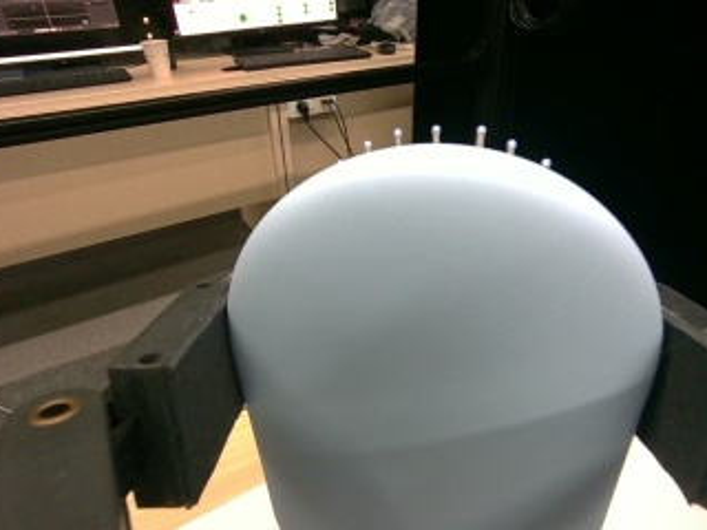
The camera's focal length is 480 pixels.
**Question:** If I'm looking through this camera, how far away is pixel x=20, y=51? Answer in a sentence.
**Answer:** I'd say 144.0 centimetres.

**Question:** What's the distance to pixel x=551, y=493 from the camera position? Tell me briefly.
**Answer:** Depth: 7.8 centimetres.

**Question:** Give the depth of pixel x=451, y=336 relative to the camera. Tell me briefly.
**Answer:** Roughly 7.2 centimetres from the viewpoint.

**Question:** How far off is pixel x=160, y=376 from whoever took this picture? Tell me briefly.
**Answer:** About 6.8 centimetres.

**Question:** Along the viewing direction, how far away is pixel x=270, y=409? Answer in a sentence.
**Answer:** It's 8.4 centimetres away.

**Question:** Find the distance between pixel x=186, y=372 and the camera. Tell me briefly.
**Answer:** Estimated at 7.2 centimetres.

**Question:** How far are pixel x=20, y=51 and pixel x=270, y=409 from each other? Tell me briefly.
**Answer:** About 177.4 centimetres.

